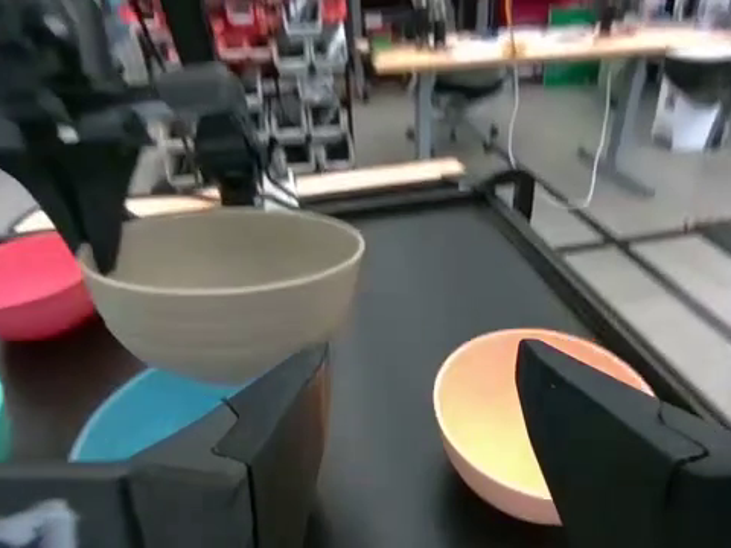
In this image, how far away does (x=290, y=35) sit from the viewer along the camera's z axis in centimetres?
211.2

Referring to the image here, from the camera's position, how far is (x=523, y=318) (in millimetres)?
544

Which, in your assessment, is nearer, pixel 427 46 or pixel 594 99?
pixel 427 46

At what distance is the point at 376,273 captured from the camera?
633 mm

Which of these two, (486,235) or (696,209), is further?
(696,209)

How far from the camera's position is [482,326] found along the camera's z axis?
0.536 m

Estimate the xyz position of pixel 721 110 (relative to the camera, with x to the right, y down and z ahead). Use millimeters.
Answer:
(2452, -1129, 3333)

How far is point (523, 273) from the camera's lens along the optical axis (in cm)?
61.7

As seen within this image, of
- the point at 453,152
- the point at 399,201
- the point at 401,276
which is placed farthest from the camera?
the point at 453,152

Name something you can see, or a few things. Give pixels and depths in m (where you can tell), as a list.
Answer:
- peach-orange bowl [497,404]: 0.402 m
- olive-grey bowl [224,289]

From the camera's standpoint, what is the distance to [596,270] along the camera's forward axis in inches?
88.81

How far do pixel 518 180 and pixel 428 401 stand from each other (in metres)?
0.456

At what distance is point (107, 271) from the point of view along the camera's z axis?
0.278 m

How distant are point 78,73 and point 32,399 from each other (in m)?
0.370

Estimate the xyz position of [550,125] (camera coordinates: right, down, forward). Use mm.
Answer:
(1522, -1220, 4036)

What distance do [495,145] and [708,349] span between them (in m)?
2.252

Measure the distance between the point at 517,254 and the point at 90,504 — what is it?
2.164 ft

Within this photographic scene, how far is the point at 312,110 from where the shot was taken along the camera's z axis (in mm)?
2408
